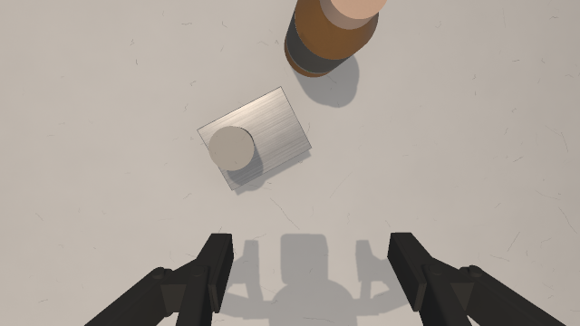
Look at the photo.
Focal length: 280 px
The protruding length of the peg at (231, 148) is 0.044 meters.
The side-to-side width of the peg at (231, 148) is 0.025 meters.
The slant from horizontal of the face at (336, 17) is 90 degrees.
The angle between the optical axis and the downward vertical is 10 degrees.
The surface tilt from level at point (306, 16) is 62 degrees.
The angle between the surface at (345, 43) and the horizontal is 62 degrees.
